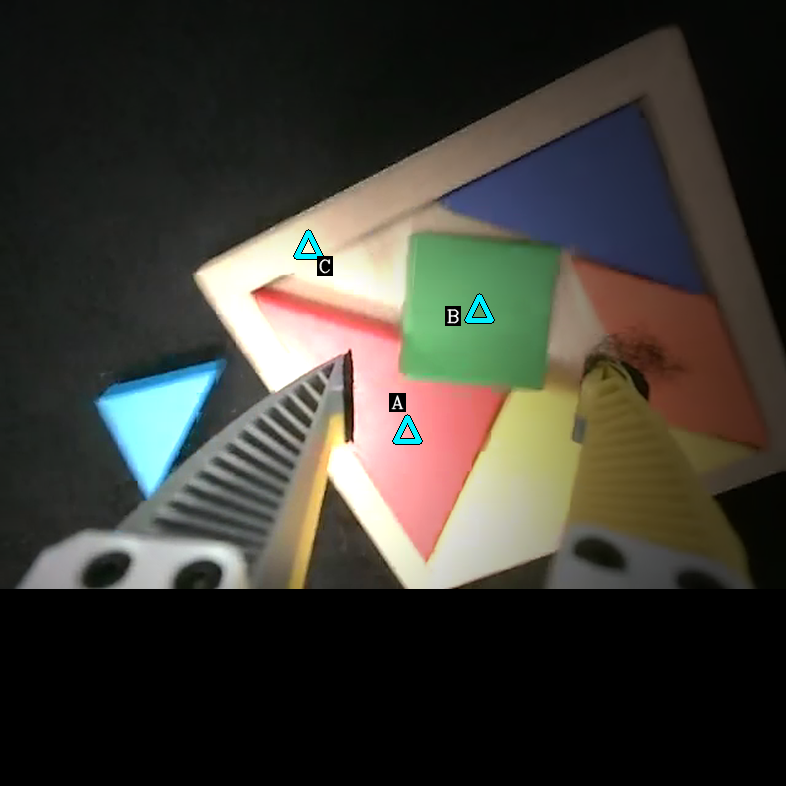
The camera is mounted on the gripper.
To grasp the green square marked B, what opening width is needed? ~3.4 cm
